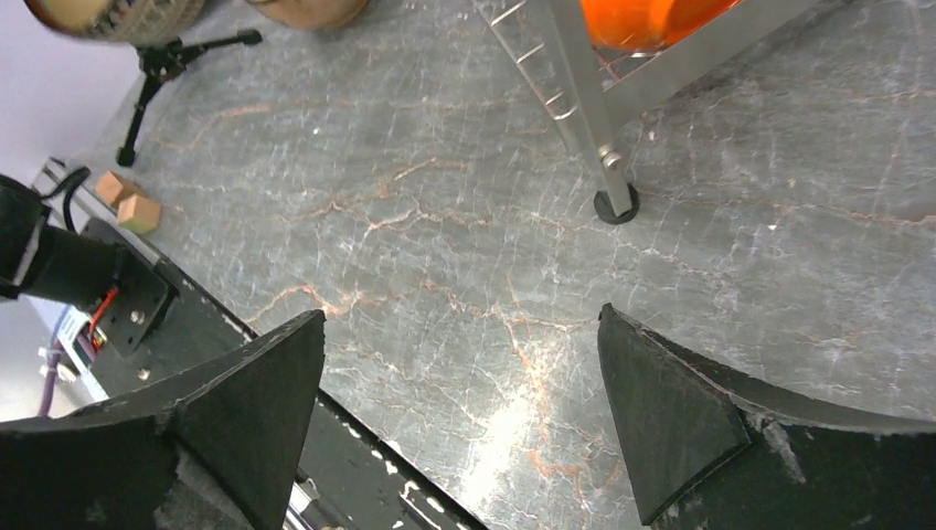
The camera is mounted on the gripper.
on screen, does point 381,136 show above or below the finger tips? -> above
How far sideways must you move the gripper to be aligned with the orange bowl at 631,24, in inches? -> right: 2.7 inches
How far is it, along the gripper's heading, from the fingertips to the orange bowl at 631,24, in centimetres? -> 11.7 centimetres
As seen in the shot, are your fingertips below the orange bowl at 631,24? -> yes
